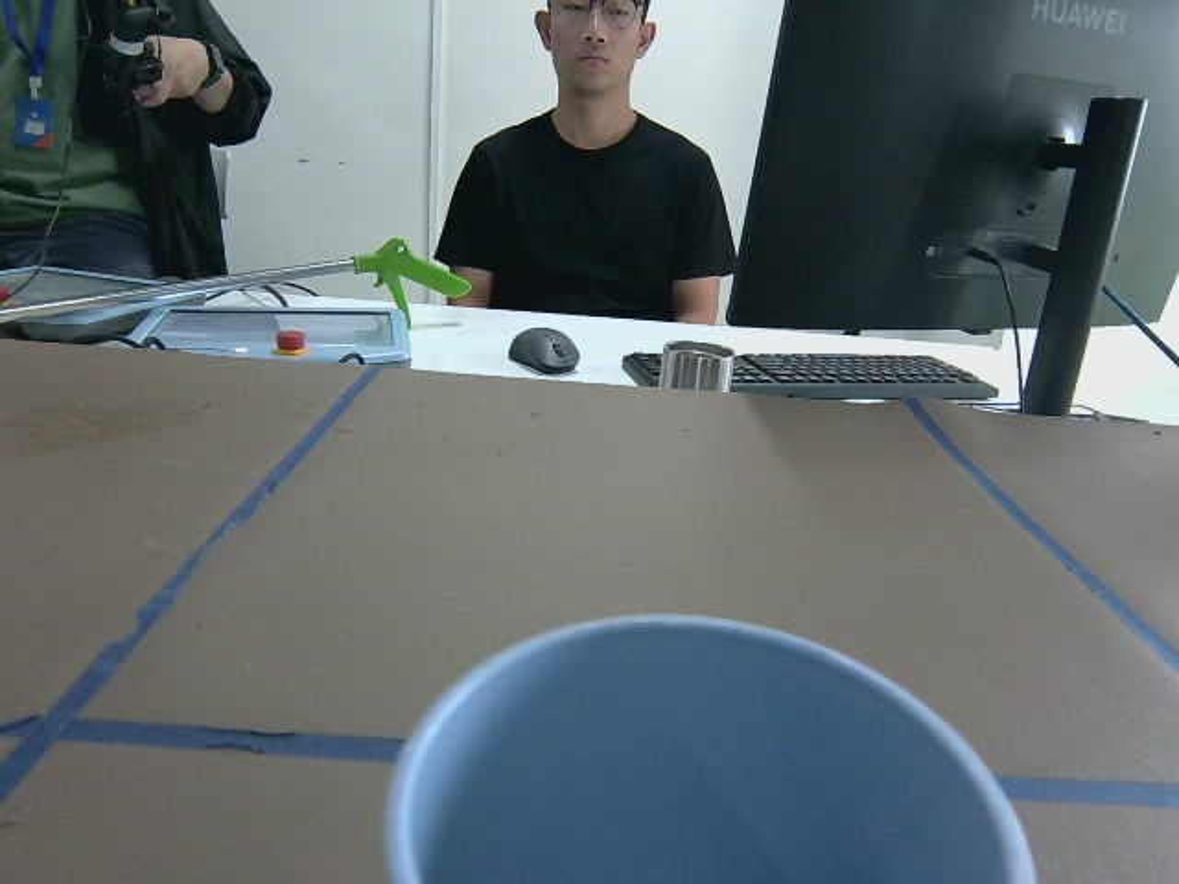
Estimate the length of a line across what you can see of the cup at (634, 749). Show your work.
True size ~ 7.9 cm
Endpoints: (406, 749), (969, 749)
Size in the image = 969 - 406 = 563 px
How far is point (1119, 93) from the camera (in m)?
0.731
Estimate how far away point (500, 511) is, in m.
0.421
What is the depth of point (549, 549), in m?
0.388
